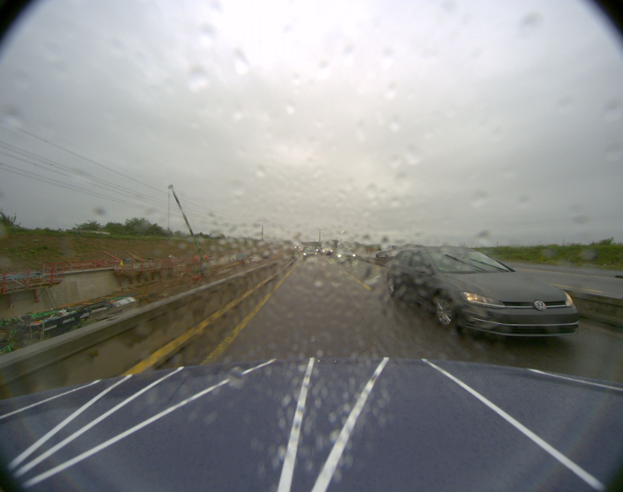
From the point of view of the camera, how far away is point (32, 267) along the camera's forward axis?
27708 millimetres

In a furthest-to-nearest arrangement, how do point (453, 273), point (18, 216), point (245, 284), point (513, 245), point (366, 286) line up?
point (18, 216), point (513, 245), point (366, 286), point (245, 284), point (453, 273)

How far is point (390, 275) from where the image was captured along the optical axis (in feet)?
20.8

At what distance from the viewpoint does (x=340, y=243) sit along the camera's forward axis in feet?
146

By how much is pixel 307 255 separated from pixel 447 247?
24900 millimetres

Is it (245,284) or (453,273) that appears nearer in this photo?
(453,273)

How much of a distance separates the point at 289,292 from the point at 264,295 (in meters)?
0.95

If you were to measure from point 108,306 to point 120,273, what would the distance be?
47.7 feet

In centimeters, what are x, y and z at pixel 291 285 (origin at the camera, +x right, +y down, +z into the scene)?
(-95, 164, 965)

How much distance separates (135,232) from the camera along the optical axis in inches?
2312

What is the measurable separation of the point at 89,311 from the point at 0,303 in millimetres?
13592

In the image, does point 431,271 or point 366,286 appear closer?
point 431,271

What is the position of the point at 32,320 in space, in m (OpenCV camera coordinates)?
(-25.22, 6.51, 19.72)

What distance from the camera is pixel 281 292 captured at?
8.27m

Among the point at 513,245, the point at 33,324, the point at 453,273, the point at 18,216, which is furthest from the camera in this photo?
the point at 18,216

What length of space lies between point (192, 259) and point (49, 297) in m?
30.2

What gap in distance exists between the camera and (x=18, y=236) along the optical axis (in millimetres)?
31617

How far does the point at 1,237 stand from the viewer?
2974 cm

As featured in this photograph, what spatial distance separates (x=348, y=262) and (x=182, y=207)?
32937 mm

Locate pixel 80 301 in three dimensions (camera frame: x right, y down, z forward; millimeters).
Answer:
(-31563, 7152, 29781)

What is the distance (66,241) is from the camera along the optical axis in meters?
36.9

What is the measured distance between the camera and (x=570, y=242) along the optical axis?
2137 centimetres

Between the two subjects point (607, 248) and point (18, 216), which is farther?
point (18, 216)
